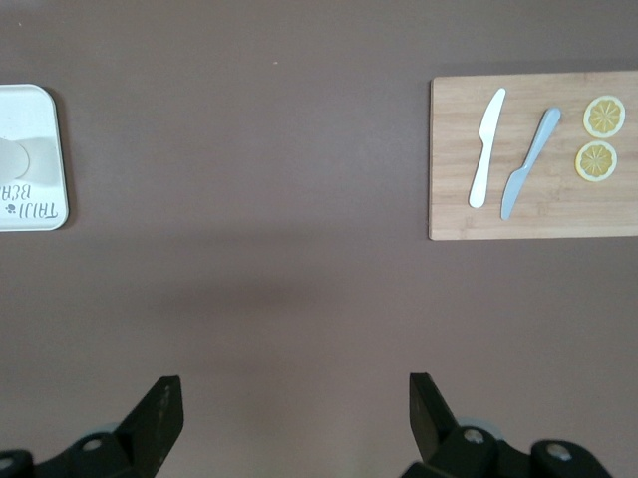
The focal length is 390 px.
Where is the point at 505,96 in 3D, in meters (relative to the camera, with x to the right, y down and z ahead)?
(0.266, -0.209, 0.552)

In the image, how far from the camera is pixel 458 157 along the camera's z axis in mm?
567

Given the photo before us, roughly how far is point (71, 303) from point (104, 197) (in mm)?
187

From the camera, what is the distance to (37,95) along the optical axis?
0.58m

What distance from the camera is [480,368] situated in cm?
62.6

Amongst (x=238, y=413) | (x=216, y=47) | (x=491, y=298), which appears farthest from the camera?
(x=238, y=413)

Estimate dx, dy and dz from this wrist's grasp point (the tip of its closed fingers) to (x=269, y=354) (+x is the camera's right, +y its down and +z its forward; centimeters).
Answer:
(-7.4, 12.7, 46.9)

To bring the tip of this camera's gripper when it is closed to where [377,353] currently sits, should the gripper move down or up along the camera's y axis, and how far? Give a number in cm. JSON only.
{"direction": "down", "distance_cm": 12.3}

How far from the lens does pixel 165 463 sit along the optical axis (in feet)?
2.19

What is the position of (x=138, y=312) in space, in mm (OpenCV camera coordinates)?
(-300, 117, 629)

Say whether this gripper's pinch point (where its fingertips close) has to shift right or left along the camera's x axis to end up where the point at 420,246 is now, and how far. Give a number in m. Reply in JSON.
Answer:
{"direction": "right", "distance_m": 0.164}

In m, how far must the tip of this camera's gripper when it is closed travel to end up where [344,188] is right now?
0.45

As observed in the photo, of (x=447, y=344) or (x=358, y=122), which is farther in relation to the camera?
(x=447, y=344)

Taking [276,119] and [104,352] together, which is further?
[104,352]

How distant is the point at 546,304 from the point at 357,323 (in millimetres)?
302

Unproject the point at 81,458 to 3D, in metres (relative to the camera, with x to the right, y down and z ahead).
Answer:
(-0.061, 0.056, 0.098)

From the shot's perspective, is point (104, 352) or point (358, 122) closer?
point (358, 122)

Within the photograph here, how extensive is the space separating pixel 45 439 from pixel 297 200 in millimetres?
607

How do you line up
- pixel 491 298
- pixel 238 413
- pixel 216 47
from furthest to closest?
pixel 238 413
pixel 491 298
pixel 216 47

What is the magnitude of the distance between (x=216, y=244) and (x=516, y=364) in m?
0.52

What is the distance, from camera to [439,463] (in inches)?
3.62

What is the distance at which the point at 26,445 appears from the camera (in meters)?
0.67

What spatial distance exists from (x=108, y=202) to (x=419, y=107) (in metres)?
0.50

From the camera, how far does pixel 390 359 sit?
0.63 meters

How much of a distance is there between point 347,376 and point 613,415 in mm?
444

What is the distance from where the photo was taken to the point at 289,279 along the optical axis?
61.4 centimetres

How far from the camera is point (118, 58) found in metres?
0.57
